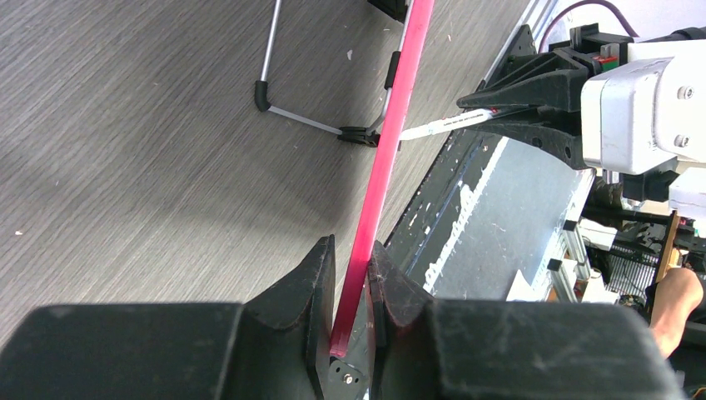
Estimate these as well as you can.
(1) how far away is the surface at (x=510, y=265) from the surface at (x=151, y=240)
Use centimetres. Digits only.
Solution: 64
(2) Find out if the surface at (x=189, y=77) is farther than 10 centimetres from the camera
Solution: Yes
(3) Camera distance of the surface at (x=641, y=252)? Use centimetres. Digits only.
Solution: 333
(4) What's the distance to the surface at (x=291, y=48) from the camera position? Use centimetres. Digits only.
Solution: 33
